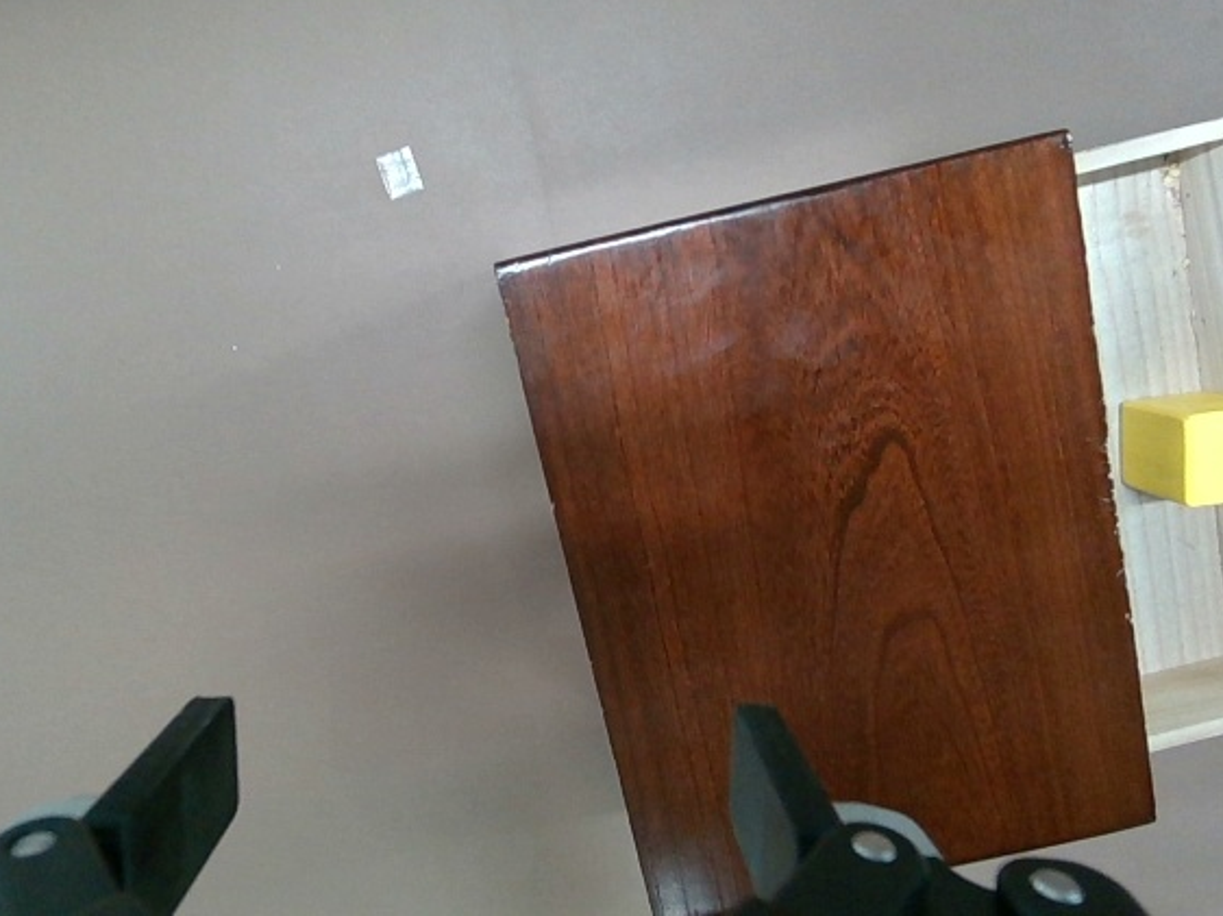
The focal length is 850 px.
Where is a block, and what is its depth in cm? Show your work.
Position in the image: (1178, 431)
Edges: (1175, 397), (1175, 499)
Size in the image = 499 − 397 = 102 px
Physical size ≈ 5.6 cm
Distance from the camera = focal length × physical size ÷ size in the image = 850 × 5.6 ÷ 102 = 46.7 cm
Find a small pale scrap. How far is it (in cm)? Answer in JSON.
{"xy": [399, 175], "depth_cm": 56.4}
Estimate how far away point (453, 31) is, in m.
0.549
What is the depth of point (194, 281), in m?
0.575
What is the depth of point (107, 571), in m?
0.608
